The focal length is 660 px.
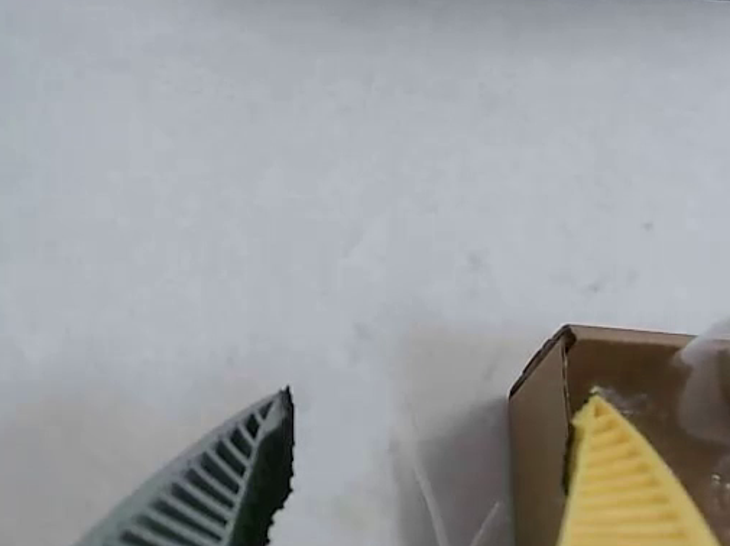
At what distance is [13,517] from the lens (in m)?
0.17

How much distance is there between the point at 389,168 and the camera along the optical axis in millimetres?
233

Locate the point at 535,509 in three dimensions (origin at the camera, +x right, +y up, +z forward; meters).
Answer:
(0.044, -0.061, 0.173)

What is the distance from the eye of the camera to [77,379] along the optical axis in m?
0.18

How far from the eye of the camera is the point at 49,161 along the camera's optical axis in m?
0.21

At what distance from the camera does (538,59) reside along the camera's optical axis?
27.1cm

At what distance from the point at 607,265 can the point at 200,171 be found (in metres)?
0.14

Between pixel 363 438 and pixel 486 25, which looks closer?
pixel 363 438

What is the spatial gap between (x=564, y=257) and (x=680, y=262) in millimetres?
43

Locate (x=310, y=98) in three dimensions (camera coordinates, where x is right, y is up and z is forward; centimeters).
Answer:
(-2.0, 6.3, 23.9)

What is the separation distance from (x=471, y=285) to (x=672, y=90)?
0.435 feet

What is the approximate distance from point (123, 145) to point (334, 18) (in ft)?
0.32

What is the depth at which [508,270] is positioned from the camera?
0.738ft

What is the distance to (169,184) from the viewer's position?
21.4 cm

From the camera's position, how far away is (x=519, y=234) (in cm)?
23.2

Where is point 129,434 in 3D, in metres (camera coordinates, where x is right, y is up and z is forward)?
(-0.065, -0.045, 0.179)

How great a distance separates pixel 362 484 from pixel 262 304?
6.1cm

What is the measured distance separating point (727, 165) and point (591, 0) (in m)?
0.09

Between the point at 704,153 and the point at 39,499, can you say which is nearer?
the point at 39,499

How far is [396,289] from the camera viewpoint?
0.21 metres

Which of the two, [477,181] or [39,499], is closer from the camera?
[39,499]
